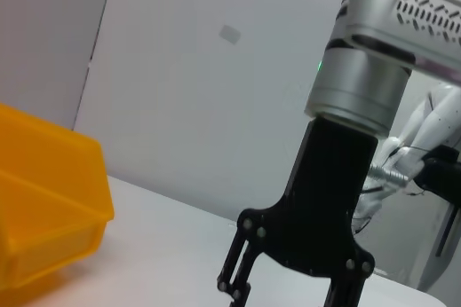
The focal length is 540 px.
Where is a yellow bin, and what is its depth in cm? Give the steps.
Pixel: (32, 207)
Opposite edges: (42, 120), (42, 295)
Size in pixels = 295 - 120 = 175 px
True size ~ 16.0 cm
Distance = focal length * true size / size in pixels = 540 * 16.0 / 175 = 49.4 cm
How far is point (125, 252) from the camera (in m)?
0.583
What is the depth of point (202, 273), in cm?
58.9
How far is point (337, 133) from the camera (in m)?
0.352
